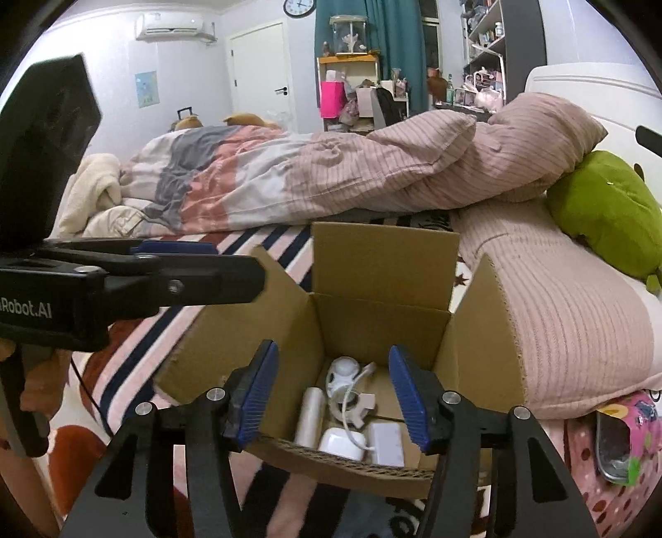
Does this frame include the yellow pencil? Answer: no
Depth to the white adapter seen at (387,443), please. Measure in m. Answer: Around 0.199 meters.
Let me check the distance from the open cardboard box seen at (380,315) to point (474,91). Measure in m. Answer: Best guess: 1.590 meters.
